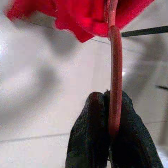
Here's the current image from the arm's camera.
the spot at pixel (139, 52) z-depth ... 90.6 cm
range to the spot at pixel (143, 126) ... 6.2 cm
depth of the spot at pixel (116, 96) ... 6.2 cm
